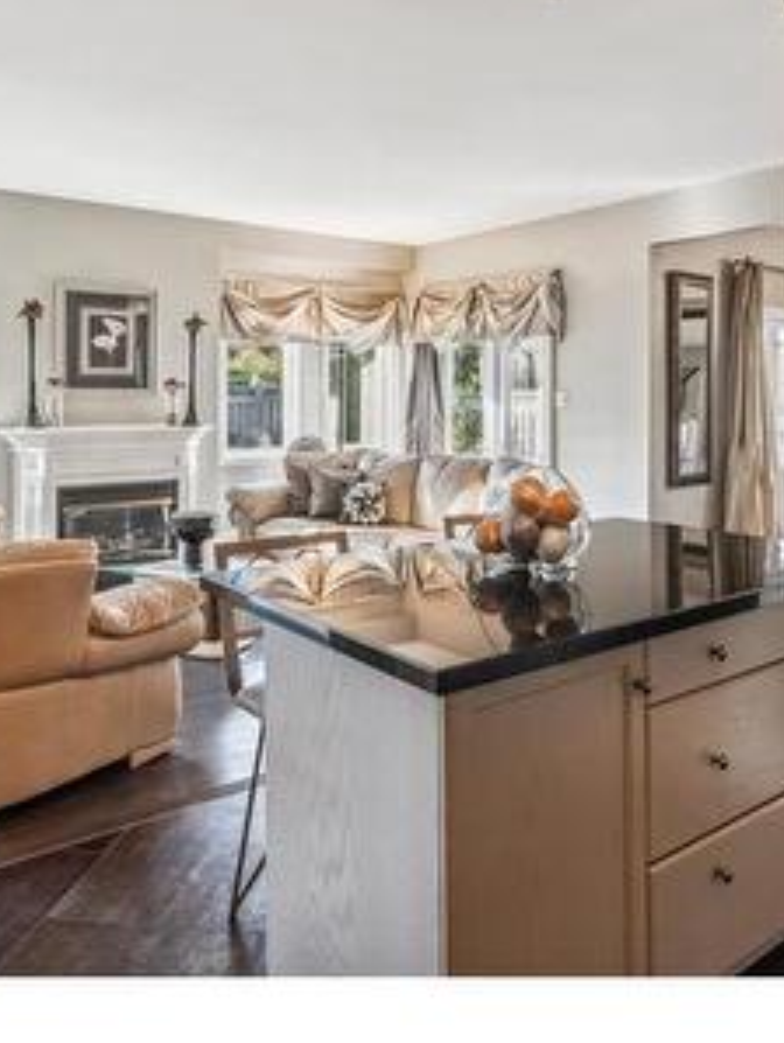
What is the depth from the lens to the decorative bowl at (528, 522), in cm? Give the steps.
Opposite edges: (471, 524), (589, 524)
Physical span parallel to the image plane ≈ 25.4 cm
Apparent span = 589 - 471 = 118 px
Focal length ≈ 900 px
Depth = focal length * physical span / apparent span = 900 * 25.4 / 118 = 193.7 cm
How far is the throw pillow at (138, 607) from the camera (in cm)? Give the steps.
Opposite edges: (88, 621), (200, 590)
Physical span parallel to the image plane ≈ 38.4 cm
Apparent span = sqrt((200 - 88)^2 + (621 - 590)^2) = 116 px
Depth = focal length * physical span / apparent span = 900 * 38.4 / 116 = 297.9 cm
